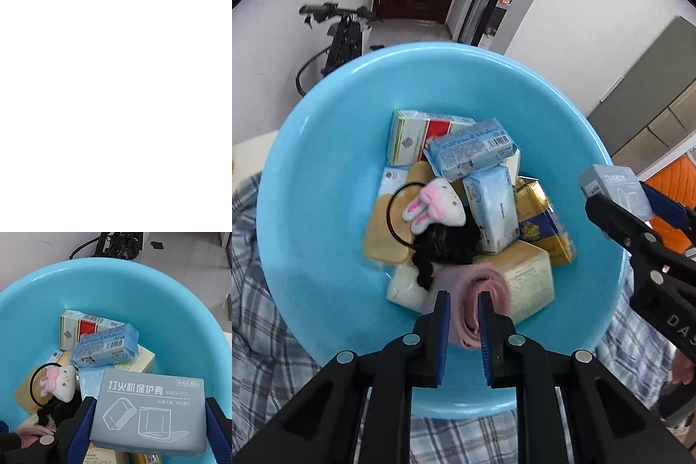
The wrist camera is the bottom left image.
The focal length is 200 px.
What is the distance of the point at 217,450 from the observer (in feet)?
0.25

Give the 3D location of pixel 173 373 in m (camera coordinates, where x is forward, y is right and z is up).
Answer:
(0.231, 0.068, -0.030)

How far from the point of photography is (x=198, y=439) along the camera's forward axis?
0.09 m

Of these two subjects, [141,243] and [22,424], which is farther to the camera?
[141,243]

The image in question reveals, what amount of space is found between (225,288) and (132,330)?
1918mm

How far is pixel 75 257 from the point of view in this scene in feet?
4.59

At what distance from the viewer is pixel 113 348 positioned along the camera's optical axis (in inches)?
8.58

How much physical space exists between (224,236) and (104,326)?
3172 mm

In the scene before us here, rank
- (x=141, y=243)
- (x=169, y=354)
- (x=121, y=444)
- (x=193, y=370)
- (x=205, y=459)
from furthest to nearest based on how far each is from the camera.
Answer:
1. (x=141, y=243)
2. (x=169, y=354)
3. (x=193, y=370)
4. (x=205, y=459)
5. (x=121, y=444)

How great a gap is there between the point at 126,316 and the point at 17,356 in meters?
0.16

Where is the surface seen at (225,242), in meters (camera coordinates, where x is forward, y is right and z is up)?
(2.427, 1.602, 1.632)

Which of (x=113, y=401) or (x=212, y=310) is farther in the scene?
(x=212, y=310)

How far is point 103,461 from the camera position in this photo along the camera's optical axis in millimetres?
167

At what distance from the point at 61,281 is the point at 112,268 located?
2.74 inches

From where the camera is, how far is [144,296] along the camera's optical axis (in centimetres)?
23.2

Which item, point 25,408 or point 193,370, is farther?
point 25,408

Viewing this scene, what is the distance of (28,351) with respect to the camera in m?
0.27

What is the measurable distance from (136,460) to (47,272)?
0.789ft

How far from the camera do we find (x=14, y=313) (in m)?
0.24

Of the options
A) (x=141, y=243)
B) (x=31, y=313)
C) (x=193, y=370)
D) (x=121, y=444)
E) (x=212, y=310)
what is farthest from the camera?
(x=141, y=243)

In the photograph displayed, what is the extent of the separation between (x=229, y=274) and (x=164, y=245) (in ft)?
3.10

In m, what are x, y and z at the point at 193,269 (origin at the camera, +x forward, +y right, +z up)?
(1.972, 0.824, 0.874)

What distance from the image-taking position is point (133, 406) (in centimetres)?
10.7
